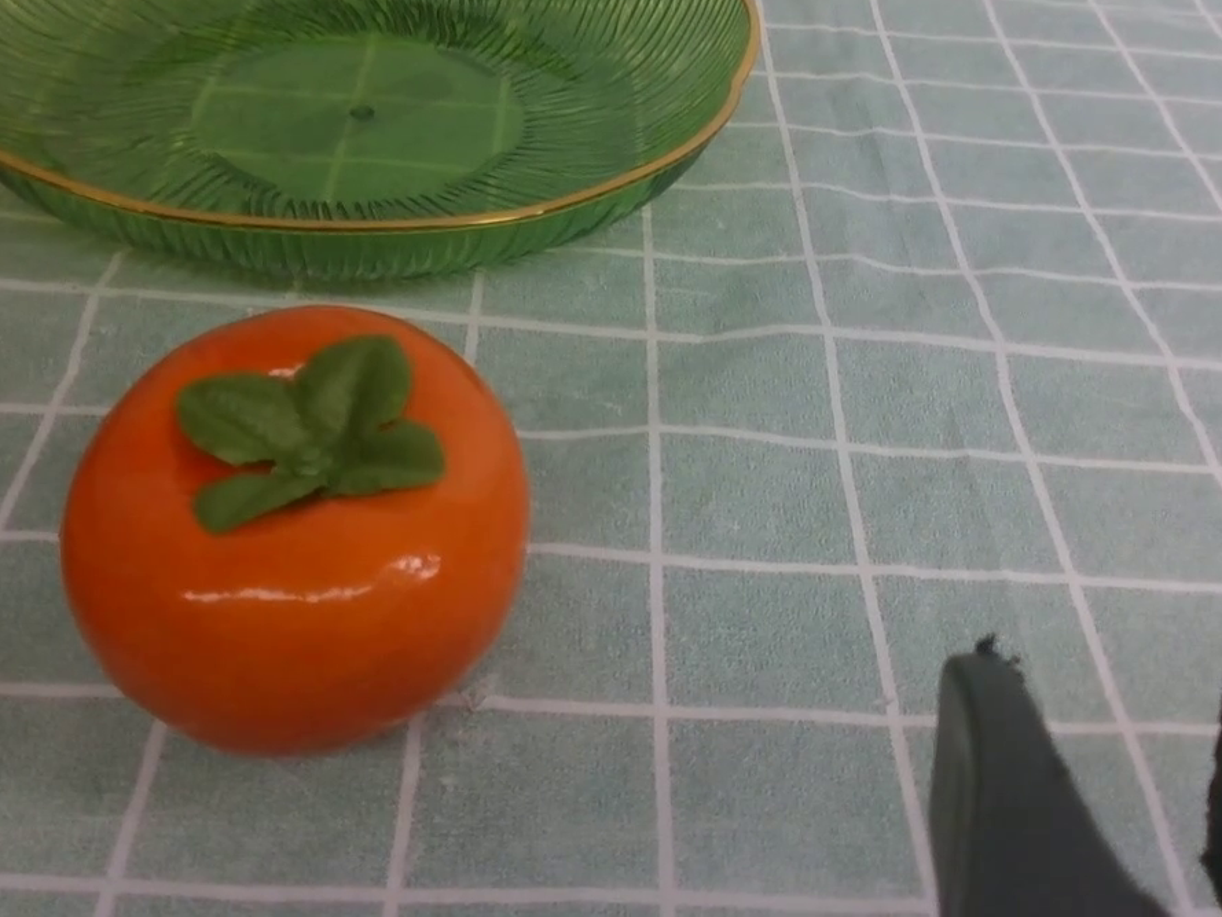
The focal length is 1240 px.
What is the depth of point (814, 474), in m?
0.302
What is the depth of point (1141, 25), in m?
0.488
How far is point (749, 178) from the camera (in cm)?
39.1
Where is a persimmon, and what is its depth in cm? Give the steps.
Pixel: (294, 532)
Opposite edges: (80, 630), (515, 431)
Span in the image = sqrt((515 - 80)**2 + (630 - 431)**2) = 478 px
True span ~ 8.2 cm
Depth = focal length * true span / span in the image = 1240 * 8.2 / 478 = 21.3 cm
